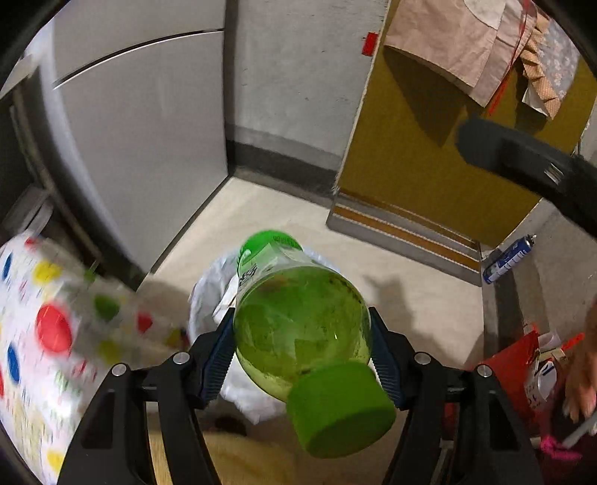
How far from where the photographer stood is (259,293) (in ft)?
0.342

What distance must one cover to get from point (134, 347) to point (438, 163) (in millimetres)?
808

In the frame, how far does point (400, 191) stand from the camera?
71.3cm

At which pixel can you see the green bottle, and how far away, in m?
(299,321), 0.090 m

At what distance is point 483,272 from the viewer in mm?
794

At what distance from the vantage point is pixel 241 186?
0.863 m

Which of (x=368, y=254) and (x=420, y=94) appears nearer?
(x=420, y=94)

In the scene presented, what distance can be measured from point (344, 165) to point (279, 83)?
1.155 ft

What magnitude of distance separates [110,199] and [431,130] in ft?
2.687

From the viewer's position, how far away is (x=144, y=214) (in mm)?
493

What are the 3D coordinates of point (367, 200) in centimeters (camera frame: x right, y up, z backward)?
(25.6, 20.7, -84.4)

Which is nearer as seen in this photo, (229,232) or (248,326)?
(248,326)

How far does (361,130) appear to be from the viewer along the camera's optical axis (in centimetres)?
58.3

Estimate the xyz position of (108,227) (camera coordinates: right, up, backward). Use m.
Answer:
(-0.474, 0.066, -0.415)

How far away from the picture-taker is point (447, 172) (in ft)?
1.903

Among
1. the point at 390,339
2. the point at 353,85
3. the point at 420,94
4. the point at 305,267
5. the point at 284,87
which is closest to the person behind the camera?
the point at 390,339

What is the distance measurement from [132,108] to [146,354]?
0.462 m

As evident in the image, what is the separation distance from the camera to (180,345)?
34.3 cm
